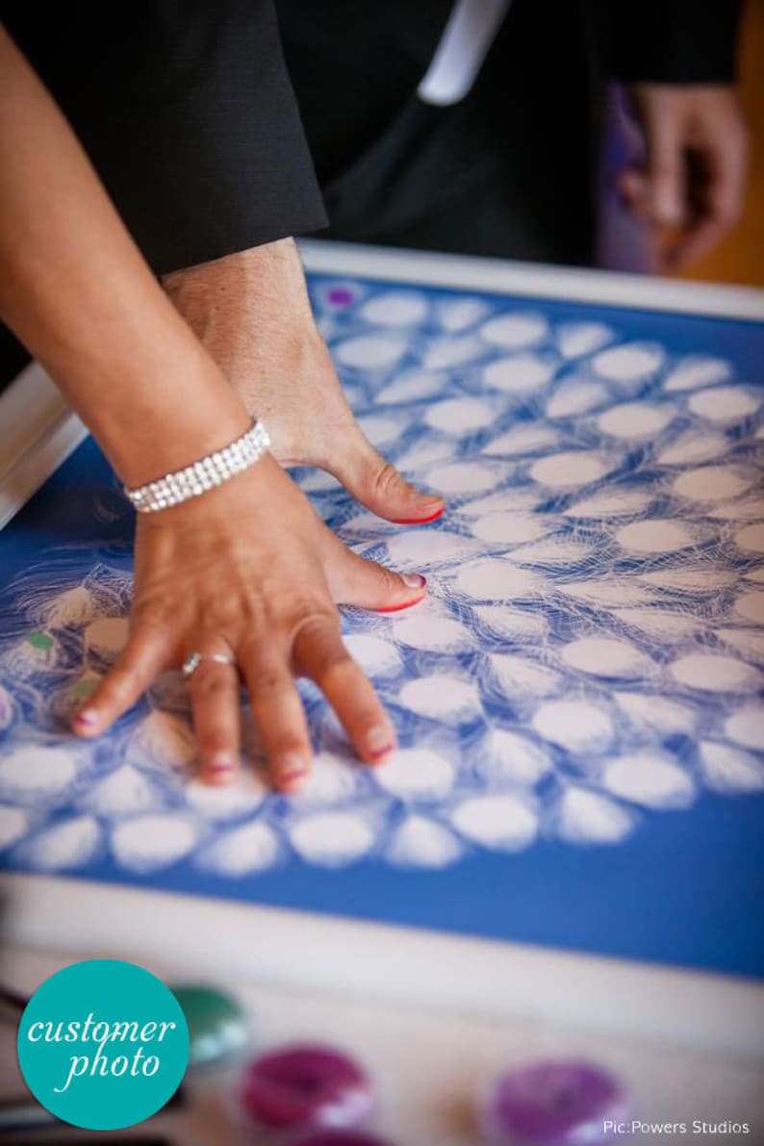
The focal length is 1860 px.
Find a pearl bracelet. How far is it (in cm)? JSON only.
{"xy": [202, 473], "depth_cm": 75.9}
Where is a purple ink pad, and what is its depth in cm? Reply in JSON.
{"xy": [306, 1089], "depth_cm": 61.1}
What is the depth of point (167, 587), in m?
0.757
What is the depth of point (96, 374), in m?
0.746
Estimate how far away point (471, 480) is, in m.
0.894
